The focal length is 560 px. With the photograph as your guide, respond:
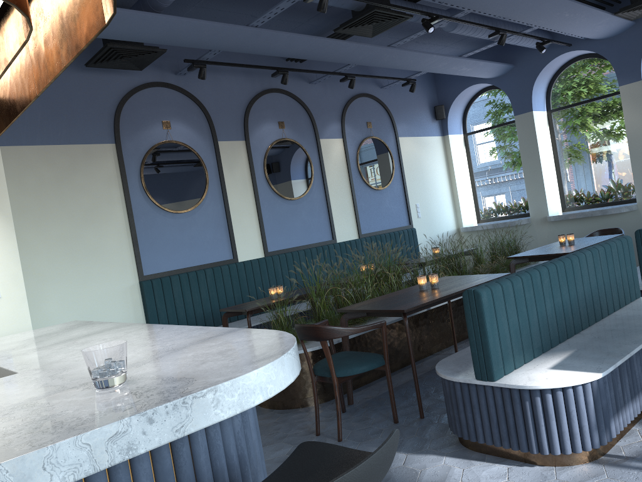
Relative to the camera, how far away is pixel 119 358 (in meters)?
1.38

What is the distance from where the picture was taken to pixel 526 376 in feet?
9.66

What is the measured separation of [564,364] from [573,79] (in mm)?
7104

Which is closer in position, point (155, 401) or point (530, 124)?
point (155, 401)

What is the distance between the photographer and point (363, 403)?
4333mm

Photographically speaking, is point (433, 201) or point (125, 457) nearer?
point (125, 457)

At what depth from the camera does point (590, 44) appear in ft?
26.5

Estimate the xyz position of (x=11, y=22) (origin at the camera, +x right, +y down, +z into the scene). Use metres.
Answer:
(-1.10, -0.78, 1.98)

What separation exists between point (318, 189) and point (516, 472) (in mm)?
5566

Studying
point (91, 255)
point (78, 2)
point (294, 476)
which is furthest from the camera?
point (91, 255)

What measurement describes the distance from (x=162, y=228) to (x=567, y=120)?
6.59 m

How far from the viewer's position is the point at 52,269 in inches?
218

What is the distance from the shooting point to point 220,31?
5.33 meters

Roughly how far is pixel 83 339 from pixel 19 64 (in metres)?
1.34

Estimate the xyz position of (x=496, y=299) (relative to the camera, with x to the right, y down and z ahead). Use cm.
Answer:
(95, 31, 302)

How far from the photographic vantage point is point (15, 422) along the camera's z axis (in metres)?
1.21

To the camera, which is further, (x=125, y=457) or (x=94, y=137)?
(x=94, y=137)

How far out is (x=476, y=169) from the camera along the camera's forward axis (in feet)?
33.7

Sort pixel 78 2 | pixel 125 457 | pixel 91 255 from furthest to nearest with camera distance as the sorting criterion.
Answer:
pixel 91 255 → pixel 78 2 → pixel 125 457

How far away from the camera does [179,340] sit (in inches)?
76.6

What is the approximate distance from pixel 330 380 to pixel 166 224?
3400mm

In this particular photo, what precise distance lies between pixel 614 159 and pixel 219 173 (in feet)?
19.6

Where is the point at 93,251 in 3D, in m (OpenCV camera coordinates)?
(-2.38, 0.11, 5.82)
